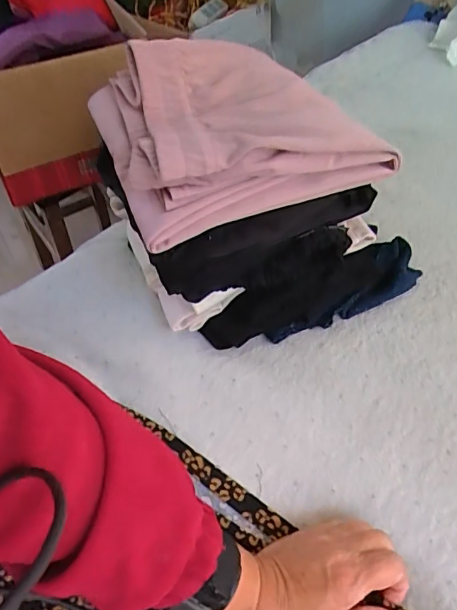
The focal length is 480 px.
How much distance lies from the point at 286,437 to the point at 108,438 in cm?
21.2

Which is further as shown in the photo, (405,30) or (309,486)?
(405,30)

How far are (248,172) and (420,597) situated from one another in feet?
1.193

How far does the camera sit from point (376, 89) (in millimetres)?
884

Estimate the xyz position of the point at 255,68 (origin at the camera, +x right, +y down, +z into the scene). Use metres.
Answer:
(0.029, -0.254, 0.513)

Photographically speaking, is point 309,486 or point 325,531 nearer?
point 325,531

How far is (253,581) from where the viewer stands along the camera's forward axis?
1.124 feet

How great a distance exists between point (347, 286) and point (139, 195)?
24.6cm

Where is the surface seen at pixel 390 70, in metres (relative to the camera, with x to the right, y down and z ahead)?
(0.313, -0.452, 0.919)

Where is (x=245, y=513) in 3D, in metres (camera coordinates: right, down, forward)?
(0.014, 0.179, 0.409)

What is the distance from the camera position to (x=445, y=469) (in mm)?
420

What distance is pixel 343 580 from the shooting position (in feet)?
1.117

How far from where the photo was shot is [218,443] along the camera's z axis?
1.452ft

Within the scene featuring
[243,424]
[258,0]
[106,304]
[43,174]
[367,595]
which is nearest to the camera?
[367,595]

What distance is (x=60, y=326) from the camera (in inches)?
20.59

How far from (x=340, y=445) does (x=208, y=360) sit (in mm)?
159

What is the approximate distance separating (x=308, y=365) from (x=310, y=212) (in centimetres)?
15.7

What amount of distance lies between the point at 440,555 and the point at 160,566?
23.4 cm

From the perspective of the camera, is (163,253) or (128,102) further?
(128,102)

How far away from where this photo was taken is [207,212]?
1.346 feet

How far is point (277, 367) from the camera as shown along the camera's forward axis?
0.490m

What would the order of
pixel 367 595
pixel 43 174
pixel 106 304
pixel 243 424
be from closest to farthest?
pixel 367 595, pixel 243 424, pixel 106 304, pixel 43 174

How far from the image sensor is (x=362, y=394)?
472 mm
